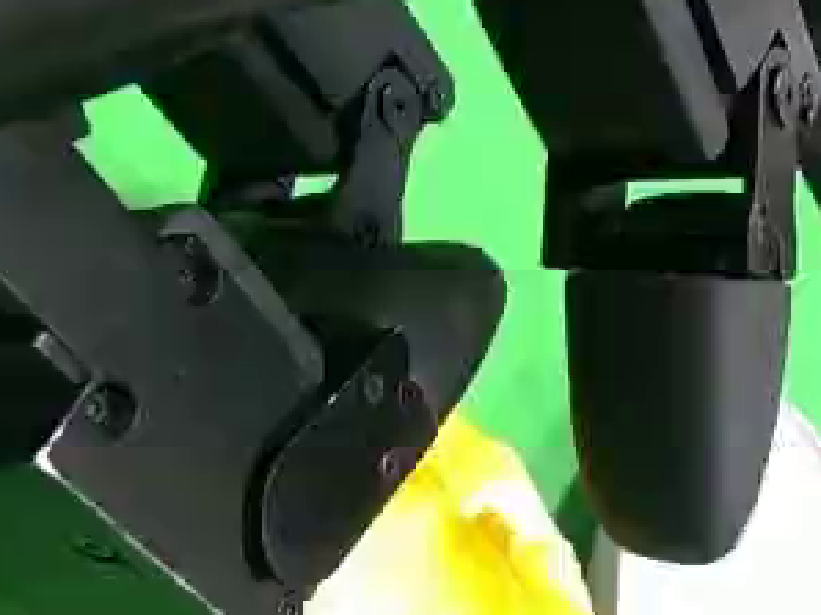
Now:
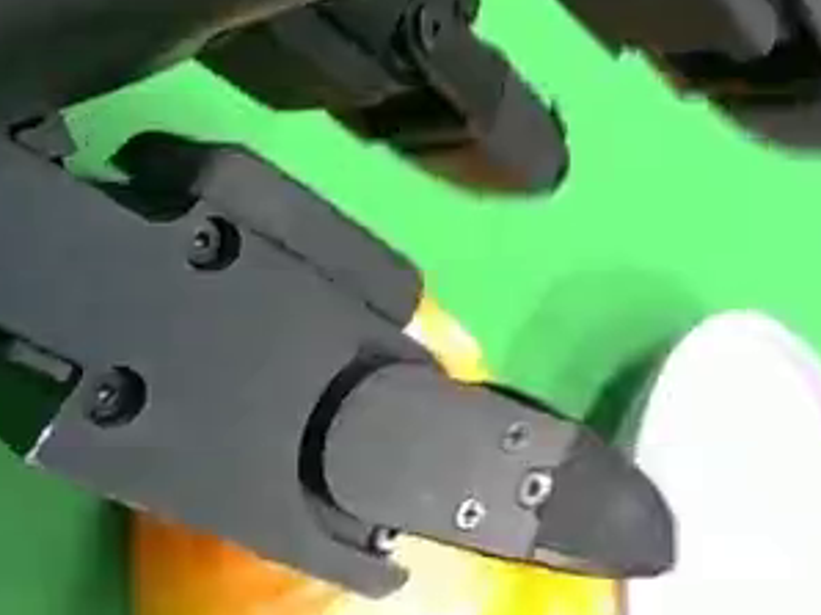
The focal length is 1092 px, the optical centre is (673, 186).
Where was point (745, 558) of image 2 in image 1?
out of view
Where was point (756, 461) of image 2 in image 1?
[757, 538]
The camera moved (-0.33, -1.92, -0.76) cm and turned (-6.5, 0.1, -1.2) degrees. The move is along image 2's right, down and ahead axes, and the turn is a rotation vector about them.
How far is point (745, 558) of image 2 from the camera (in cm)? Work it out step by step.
In image 1: out of view, so can't triangulate
Estimated depth ≈ 34.6 cm
